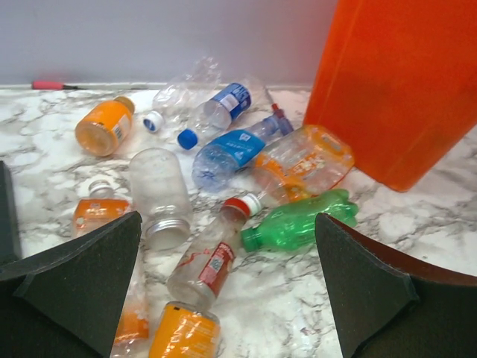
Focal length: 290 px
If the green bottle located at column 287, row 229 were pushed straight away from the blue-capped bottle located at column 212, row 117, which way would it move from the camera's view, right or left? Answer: right
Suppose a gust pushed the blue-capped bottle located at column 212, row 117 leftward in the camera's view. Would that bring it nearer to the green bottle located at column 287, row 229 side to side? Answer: no
